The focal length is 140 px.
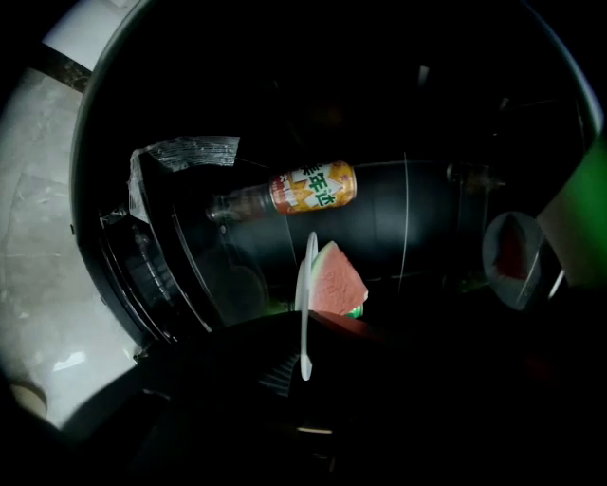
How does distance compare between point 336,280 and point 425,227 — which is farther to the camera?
point 425,227

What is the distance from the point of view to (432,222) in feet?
0.751

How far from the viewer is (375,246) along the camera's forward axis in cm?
26.2

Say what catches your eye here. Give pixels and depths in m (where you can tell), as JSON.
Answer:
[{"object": "plate", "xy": [305, 286]}, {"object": "watermelon", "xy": [337, 280], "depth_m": 0.139}, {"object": "bottle", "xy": [303, 191], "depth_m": 0.170}]

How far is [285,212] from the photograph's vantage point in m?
0.191

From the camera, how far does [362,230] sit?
0.254 meters

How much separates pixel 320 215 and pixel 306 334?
0.656ft

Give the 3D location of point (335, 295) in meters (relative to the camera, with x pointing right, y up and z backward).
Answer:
(0.031, -0.052, -0.136)

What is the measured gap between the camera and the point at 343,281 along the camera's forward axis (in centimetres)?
14.0

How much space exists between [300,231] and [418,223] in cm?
23.5

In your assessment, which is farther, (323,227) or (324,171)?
(323,227)

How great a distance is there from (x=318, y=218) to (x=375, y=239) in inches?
4.59

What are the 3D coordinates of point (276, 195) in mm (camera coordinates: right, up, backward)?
(-35, 61, -175)

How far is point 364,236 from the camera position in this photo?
25.8 cm

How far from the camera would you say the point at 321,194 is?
0.557ft

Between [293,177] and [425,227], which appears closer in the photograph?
[293,177]

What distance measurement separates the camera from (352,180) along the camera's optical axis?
0.534 feet

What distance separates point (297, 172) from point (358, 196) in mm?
124
